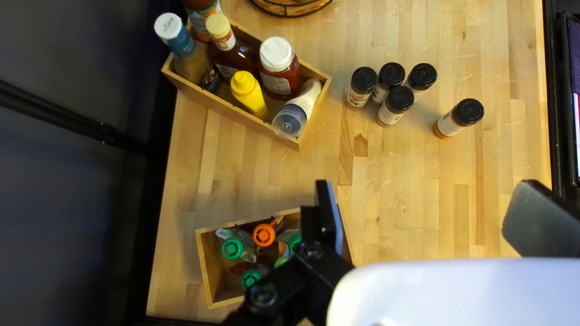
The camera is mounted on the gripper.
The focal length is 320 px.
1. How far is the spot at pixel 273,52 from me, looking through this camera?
Roughly 51.6 centimeters.
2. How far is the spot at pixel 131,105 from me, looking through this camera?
Roughly 79.9 centimeters.
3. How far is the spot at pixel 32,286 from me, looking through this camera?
Roughly 54.2 centimeters.
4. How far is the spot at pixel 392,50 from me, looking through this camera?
Roughly 67.4 centimeters.
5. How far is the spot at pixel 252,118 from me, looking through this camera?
Roughly 57.6 centimeters.
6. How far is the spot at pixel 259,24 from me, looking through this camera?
Roughly 69.9 centimeters.
